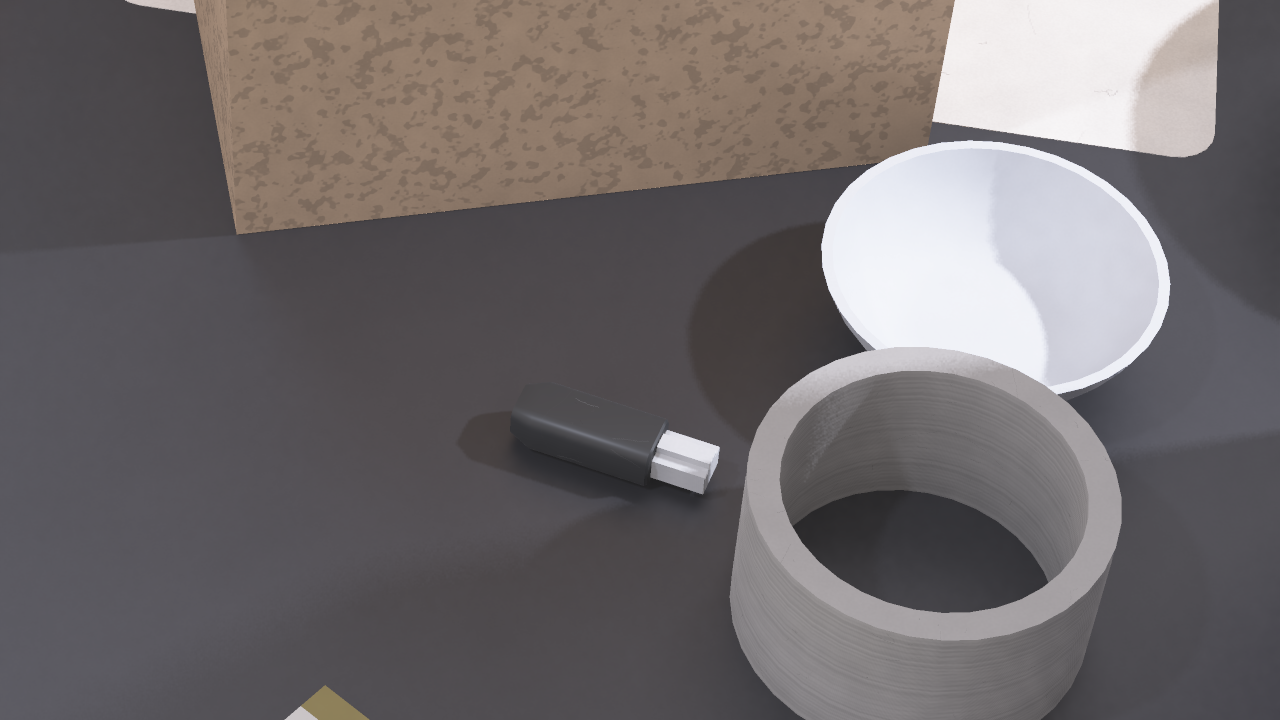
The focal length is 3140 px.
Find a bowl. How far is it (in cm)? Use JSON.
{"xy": [997, 262], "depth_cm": 88.0}
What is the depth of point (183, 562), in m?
0.80
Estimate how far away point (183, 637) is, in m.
0.78
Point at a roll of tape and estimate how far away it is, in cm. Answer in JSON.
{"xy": [945, 451], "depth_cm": 81.5}
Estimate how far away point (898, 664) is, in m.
0.75
